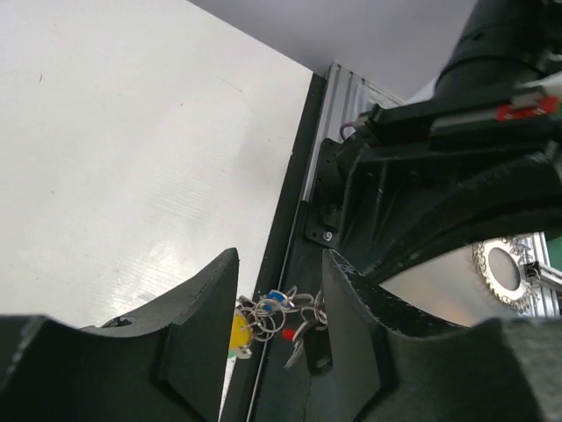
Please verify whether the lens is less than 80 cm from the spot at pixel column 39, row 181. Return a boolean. True
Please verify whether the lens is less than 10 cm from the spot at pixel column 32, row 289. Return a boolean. False
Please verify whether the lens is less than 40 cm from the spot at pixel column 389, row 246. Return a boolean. True
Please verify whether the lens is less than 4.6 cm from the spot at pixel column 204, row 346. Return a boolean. False
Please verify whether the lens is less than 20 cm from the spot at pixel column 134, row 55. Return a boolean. False
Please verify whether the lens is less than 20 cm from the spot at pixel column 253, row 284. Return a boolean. False
